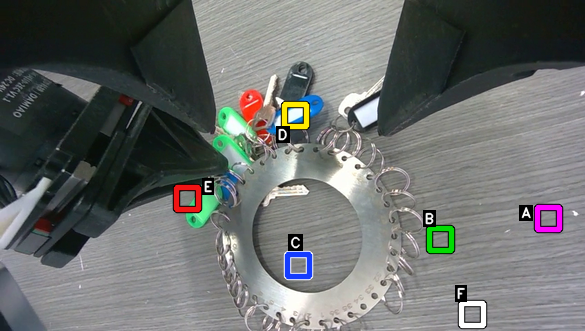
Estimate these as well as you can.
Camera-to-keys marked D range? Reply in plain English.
The keys marked D sits about 0.226 meters away.
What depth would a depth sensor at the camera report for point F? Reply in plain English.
Roughly 0.189 meters from the viewpoint.
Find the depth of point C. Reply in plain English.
It's 0.233 meters away.
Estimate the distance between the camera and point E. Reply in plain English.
I'd say 0.274 meters.
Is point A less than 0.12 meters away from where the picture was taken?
no
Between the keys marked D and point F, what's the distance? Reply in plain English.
Close to 0.179 meters.
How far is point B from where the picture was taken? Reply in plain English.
Roughly 0.199 meters from the viewpoint.
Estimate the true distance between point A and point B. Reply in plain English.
Looks like 0.062 meters.
